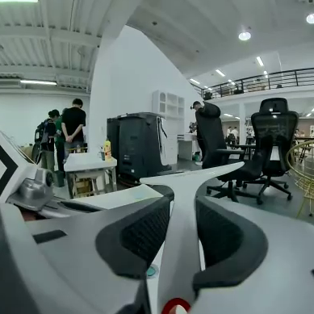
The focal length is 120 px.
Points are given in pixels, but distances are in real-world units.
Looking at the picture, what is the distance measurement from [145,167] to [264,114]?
1.546 metres

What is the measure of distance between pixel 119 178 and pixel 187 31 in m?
6.141

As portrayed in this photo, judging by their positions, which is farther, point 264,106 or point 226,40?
point 226,40

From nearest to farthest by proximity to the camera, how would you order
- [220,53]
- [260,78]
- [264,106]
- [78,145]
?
1. [264,106]
2. [78,145]
3. [260,78]
4. [220,53]

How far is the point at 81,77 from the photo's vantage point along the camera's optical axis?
2.846 m

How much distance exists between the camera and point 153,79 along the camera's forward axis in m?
2.836

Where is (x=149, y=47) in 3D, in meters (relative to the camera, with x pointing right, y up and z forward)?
(-0.351, 2.977, 2.608)

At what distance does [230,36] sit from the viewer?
3.132 metres

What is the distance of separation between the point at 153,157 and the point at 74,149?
143.8 cm

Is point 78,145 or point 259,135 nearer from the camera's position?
point 259,135

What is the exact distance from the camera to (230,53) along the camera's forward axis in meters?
3.664

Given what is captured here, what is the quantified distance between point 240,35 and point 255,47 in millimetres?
948

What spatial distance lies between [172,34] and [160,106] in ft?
13.800

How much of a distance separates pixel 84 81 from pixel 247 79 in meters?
6.575

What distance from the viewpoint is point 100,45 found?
145.7 centimetres

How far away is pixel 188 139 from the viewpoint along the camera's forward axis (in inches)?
115.84

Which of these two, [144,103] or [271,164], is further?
[144,103]

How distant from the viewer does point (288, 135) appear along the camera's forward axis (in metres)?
0.757

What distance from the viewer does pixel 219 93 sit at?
16.818 feet

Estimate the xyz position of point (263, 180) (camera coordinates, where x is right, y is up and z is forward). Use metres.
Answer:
(1.347, -0.362, 1.217)

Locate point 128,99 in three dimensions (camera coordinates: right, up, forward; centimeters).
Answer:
(-67.4, 125.9, 258.3)

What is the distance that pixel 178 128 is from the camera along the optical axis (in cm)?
333.8

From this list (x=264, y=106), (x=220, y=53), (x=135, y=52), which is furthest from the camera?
(x=220, y=53)
